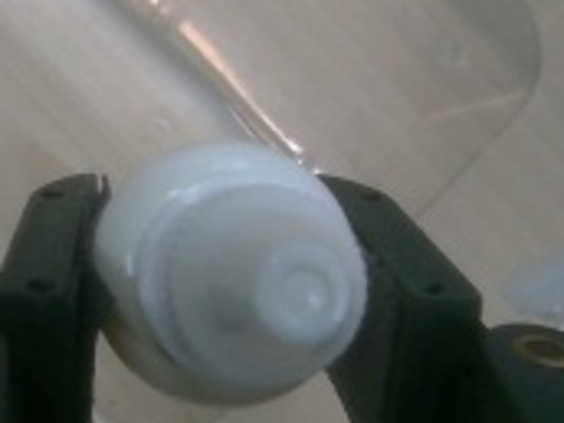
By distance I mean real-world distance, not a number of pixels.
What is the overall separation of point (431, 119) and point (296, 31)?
0.048 metres

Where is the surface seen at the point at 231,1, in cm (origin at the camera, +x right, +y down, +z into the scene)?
(-1.5, -6.2, 20.9)

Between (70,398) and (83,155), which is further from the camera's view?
(83,155)

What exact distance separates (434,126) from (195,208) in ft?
0.515

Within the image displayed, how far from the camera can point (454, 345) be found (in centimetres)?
7.9

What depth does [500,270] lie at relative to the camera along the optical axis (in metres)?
0.230

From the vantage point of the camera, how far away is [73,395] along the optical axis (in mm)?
73

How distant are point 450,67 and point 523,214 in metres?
0.049

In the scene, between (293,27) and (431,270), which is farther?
(293,27)

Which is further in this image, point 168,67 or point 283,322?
point 168,67

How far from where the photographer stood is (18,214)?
196 millimetres

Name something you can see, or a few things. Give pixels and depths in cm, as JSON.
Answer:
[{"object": "white bottle", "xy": [231, 273], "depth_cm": 7.4}]

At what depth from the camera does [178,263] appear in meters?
0.077

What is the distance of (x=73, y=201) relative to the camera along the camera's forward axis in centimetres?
9.9

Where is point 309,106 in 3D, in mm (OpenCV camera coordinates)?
(7, -31, 215)

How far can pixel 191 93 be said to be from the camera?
20.7 centimetres

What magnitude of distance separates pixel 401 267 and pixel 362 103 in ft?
0.460

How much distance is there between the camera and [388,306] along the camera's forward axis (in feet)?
0.267
